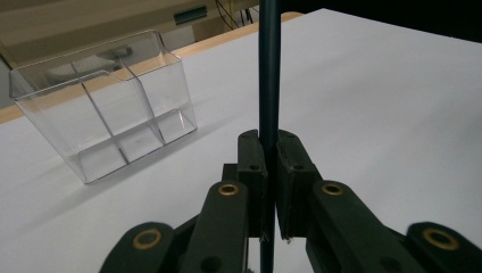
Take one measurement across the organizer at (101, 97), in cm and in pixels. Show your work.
Real size ≈ 11.6 cm
Edge pixels: (87, 49), (121, 167)
Size in pixels = sqrt((121 - 87)^2 + (167 - 49)^2) = 123 px
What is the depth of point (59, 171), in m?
0.255
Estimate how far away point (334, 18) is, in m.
0.526
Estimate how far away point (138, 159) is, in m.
0.257
